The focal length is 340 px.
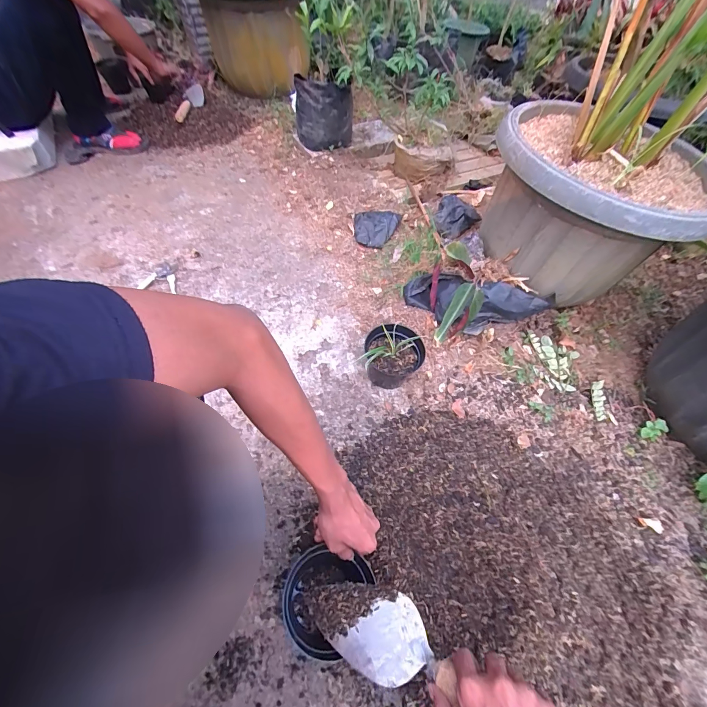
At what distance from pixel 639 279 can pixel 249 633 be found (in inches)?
54.64

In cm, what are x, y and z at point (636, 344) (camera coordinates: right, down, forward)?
(76.1, -2.4, 92.0)

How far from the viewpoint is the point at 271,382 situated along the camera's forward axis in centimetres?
30.3

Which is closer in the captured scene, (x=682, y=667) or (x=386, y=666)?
(x=386, y=666)

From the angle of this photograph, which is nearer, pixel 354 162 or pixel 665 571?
pixel 665 571

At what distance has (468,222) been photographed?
1.070 m

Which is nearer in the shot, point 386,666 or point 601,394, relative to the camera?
point 386,666

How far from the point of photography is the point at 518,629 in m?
0.431

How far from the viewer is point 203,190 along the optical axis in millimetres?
1238

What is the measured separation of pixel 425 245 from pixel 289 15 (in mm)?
1205

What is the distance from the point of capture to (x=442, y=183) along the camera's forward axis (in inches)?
54.02

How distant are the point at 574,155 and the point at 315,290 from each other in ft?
2.248

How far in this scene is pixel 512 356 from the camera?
0.815 metres

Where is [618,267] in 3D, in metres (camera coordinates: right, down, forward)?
(0.578, -0.188, 0.745)

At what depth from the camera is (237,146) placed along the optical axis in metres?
1.442

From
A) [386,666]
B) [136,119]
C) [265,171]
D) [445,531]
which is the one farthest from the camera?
[136,119]

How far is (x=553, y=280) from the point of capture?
0.809 m

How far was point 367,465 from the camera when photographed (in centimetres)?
65.6

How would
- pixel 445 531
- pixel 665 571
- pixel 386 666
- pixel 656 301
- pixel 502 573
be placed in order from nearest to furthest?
1. pixel 386 666
2. pixel 502 573
3. pixel 445 531
4. pixel 665 571
5. pixel 656 301

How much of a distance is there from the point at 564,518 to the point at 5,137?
2036mm

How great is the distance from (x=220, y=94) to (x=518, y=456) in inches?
80.85

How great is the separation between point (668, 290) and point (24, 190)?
2.215 metres

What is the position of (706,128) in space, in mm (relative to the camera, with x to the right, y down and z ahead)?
(1168, -745, 1133)
